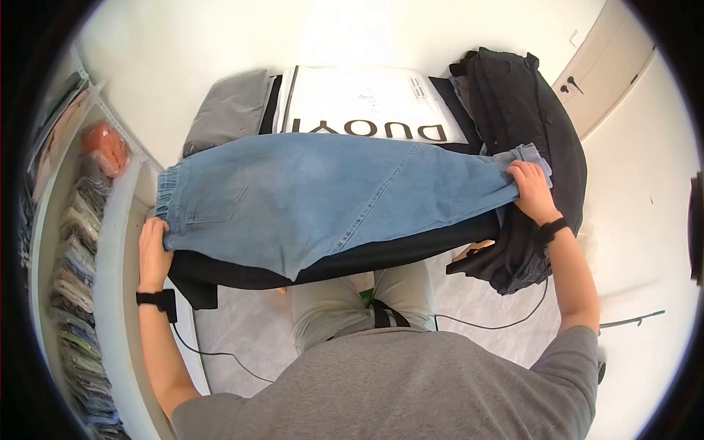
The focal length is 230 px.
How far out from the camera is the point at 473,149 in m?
0.524

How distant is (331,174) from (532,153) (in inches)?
17.54

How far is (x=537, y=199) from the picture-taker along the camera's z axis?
335 mm

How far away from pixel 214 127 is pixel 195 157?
0.084 meters

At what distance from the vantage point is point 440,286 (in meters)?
1.159

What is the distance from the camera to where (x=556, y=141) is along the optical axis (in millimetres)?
408

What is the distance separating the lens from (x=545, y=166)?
0.376m

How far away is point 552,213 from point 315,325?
57.5 cm

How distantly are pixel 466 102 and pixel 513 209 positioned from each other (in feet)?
1.313

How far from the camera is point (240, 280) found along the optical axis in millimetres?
482

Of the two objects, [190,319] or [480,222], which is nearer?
[480,222]

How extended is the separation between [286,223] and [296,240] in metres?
0.034

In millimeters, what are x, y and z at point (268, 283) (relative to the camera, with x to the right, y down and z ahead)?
(-224, 128, 484)

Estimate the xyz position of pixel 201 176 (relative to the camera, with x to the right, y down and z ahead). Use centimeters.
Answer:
(-34.0, -11.0, 37.2)

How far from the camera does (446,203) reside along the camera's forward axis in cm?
43.3

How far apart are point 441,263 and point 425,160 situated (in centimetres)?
87.9

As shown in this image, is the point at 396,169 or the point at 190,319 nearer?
the point at 396,169

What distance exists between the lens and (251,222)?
35.3cm

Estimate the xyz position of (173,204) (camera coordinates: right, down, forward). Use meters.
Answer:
(-0.379, -0.048, 0.329)

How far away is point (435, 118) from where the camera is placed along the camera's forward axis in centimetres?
52.4
